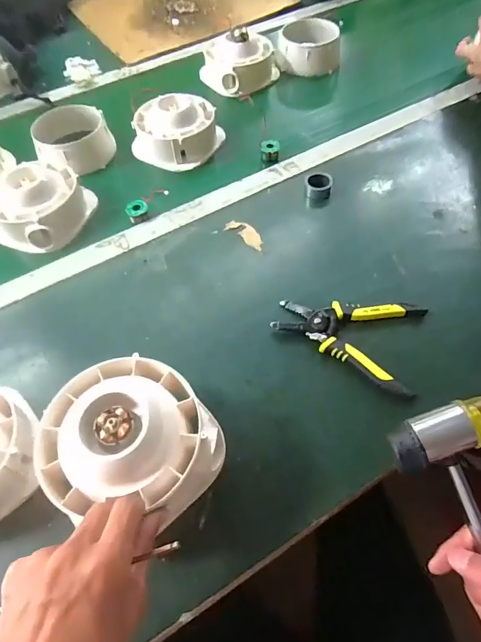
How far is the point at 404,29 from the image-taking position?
2.878 feet

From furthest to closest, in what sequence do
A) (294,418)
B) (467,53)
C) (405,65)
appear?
(405,65) → (467,53) → (294,418)

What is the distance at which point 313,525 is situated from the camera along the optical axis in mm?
356

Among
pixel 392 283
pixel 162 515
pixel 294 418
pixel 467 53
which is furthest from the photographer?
pixel 467 53

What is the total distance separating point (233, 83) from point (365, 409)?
0.633 m

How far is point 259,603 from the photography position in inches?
22.39

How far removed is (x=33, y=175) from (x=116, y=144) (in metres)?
0.173

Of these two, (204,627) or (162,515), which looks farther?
(204,627)

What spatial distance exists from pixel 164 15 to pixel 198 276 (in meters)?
0.752

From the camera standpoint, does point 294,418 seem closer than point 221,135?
Yes

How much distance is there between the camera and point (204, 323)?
47.5 cm

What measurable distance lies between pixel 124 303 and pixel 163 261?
78 mm

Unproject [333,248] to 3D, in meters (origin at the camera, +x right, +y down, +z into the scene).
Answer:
(0.122, -0.095, 0.528)

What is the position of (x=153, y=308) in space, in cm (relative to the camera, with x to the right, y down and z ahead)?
(-10.6, -1.5, 49.3)

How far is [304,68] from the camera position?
768 millimetres

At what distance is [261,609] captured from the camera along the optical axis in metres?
0.565

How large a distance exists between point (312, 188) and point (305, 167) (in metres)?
0.052

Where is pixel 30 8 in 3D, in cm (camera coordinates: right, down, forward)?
(-44.2, -65.9, 85.2)

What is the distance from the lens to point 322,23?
75.9 cm

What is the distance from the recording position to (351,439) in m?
0.396

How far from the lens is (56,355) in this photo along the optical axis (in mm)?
462

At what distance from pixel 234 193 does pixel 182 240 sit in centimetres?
11.7

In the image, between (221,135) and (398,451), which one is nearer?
(398,451)
